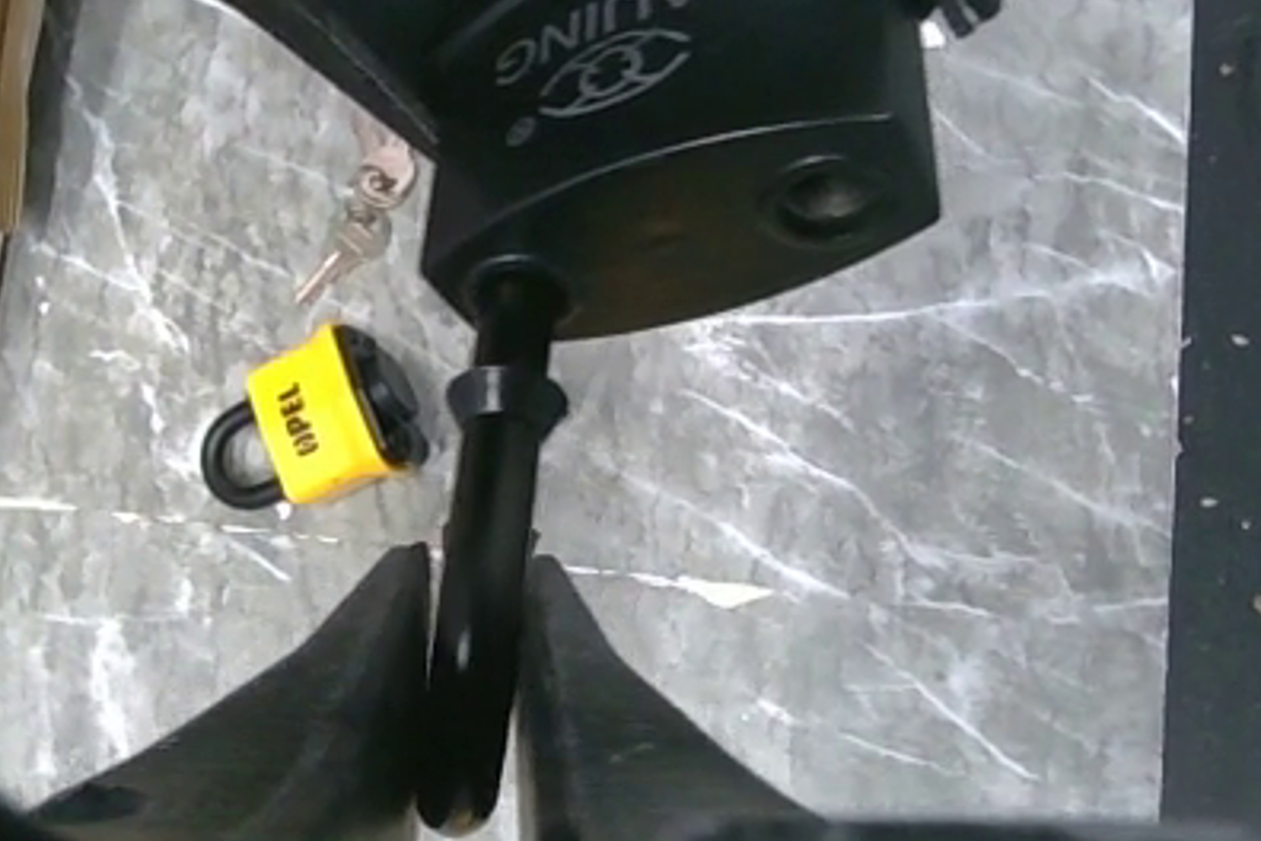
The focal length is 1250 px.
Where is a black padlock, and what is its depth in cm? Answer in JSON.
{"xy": [679, 58], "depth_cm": 11.9}
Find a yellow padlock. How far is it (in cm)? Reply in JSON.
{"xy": [332, 412], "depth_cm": 36.4}
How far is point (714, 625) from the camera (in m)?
0.351
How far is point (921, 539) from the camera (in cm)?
34.2
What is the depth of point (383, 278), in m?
0.403
